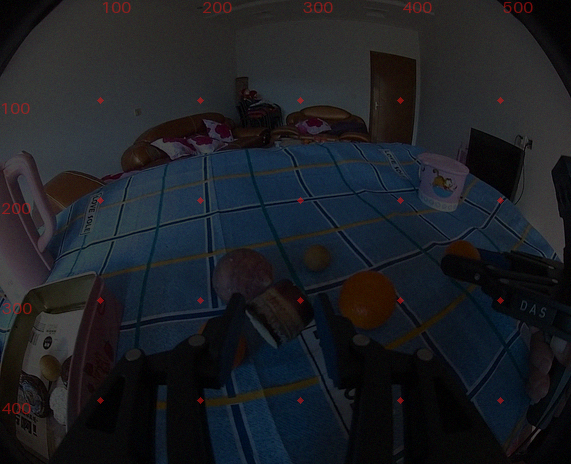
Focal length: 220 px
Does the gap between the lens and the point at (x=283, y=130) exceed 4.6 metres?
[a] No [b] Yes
a
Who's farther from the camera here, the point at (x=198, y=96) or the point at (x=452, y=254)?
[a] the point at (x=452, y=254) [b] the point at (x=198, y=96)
b
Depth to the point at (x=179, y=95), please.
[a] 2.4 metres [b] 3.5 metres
a
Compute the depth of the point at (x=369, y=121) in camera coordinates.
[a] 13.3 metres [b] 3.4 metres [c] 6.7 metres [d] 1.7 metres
b
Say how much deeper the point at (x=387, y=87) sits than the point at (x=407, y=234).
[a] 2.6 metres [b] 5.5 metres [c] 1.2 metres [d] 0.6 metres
a
